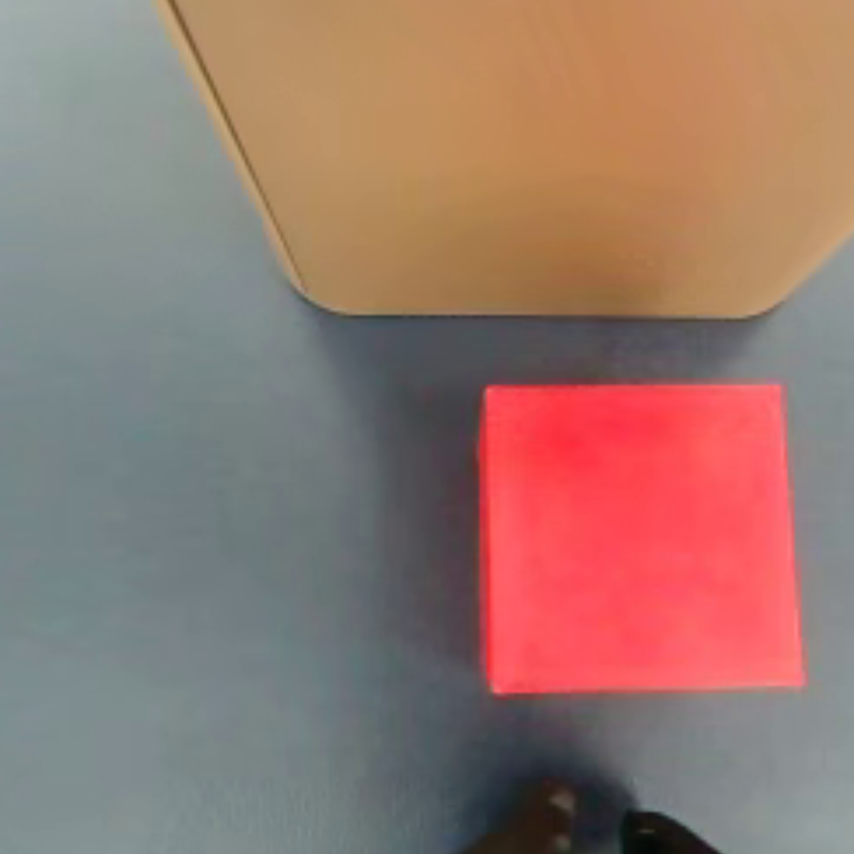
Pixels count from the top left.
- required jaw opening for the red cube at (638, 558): 3.6 cm
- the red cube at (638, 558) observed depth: 10.0 cm
